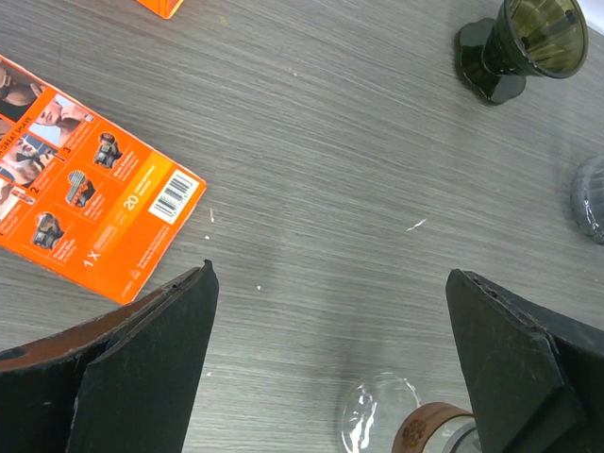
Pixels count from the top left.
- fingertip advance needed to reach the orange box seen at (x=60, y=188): 4 in
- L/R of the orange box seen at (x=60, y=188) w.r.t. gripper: Left
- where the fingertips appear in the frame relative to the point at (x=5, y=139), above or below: Below
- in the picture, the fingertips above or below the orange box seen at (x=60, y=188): Below
